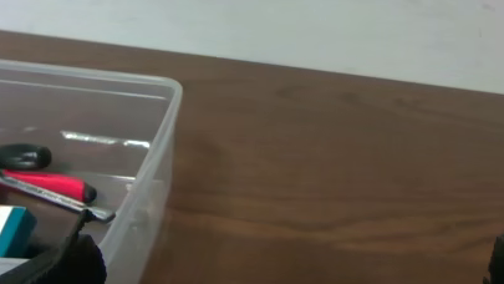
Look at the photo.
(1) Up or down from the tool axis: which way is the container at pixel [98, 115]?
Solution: down
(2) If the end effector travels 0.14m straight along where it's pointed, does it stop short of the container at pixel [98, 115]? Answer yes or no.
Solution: Yes
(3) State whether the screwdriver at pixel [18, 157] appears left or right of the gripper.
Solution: left
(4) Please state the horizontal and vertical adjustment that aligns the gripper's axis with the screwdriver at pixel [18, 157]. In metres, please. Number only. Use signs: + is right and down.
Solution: (-0.223, 0.090)
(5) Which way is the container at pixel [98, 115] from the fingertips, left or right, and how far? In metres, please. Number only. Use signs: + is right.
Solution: -0.159
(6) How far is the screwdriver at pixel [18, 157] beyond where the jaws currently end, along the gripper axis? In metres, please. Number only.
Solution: 0.208
